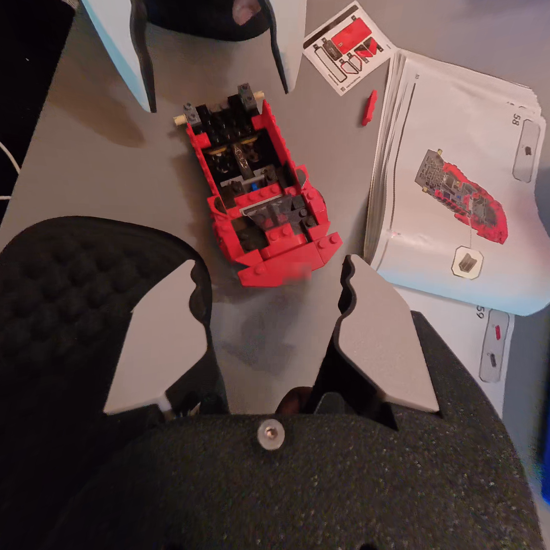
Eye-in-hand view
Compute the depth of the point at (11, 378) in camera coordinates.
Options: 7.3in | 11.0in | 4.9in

4.9in

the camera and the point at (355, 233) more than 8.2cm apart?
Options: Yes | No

Yes

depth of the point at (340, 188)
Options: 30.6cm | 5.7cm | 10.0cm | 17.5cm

17.5cm

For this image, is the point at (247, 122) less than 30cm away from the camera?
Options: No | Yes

Yes

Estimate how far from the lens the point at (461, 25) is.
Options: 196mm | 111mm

196mm

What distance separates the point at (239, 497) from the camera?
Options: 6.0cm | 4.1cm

4.1cm

